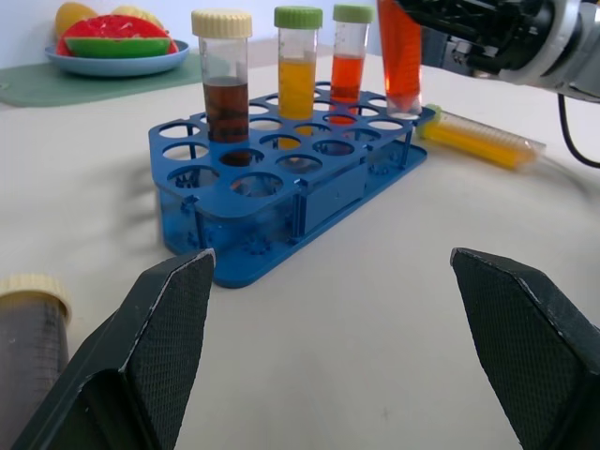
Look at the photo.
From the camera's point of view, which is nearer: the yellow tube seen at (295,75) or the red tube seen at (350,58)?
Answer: The yellow tube
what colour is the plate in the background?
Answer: the plate is light blue.
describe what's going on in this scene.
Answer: a rack holding several tubes of coloured liquid sits on a pale table, and another robot arm at the upper right is holding a tube at the rack. more tubes lie or stand on the table outside the rack, and a plate with what looks like fruit is in the background. the dark fingers of a gripper are visible at the bottom.
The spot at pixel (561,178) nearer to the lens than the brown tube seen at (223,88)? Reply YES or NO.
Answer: NO
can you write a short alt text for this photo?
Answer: a robot gripper's view of a tabletop with a rack of capped tubes holding coloured liquids.
